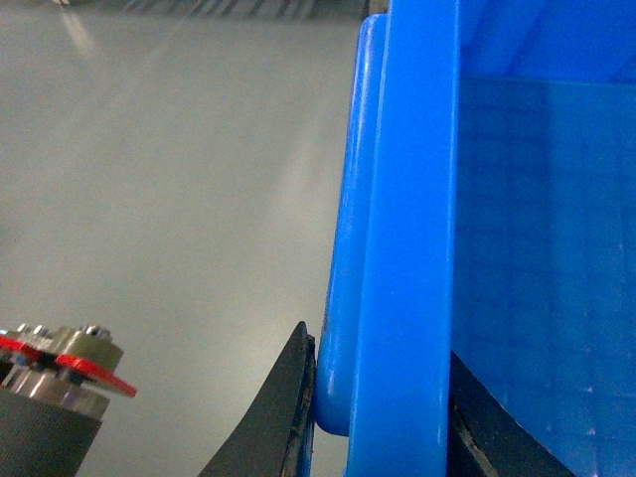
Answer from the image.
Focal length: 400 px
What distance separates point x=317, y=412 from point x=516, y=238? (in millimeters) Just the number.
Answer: 198
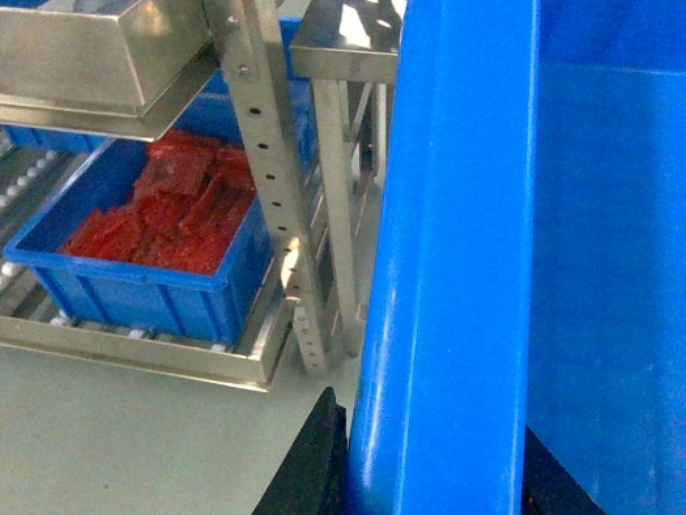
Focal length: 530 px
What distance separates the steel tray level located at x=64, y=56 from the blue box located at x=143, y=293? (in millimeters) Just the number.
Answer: 434
